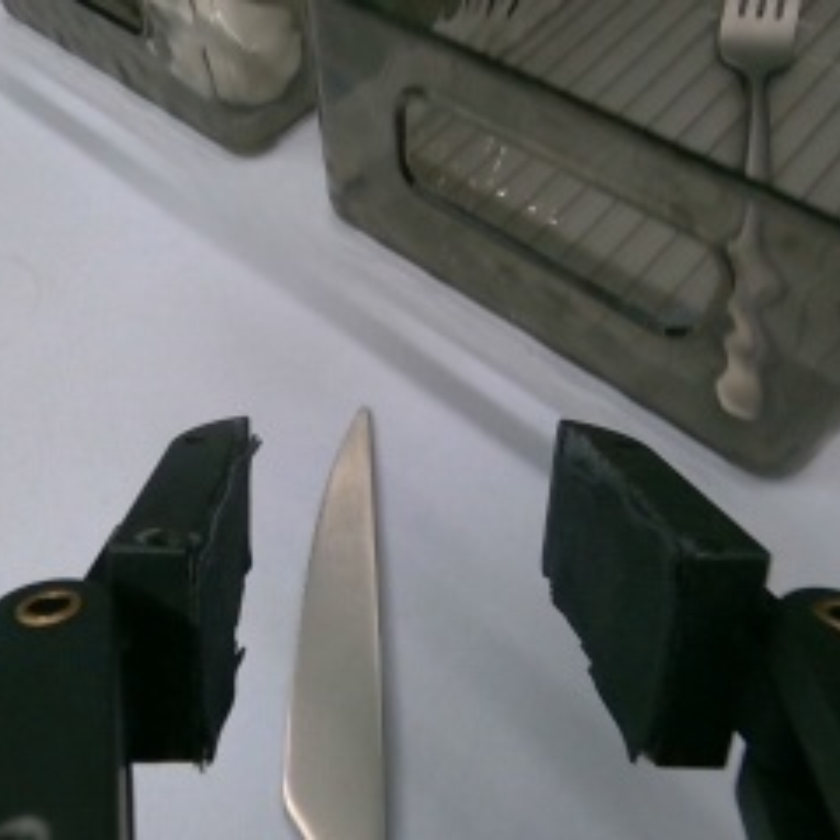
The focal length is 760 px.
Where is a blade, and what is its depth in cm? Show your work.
Pixel: (337, 645)
Edge pixels: (299, 623), (379, 623)
Apparent size = 379 - 299 = 80 px
Actual size ≈ 1.8 cm
Depth = focal length · actual size / apparent size = 760 · 1.8 / 80 = 17.1 cm
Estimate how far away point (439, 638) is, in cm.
17.0
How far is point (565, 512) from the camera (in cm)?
9.8
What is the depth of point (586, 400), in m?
0.194
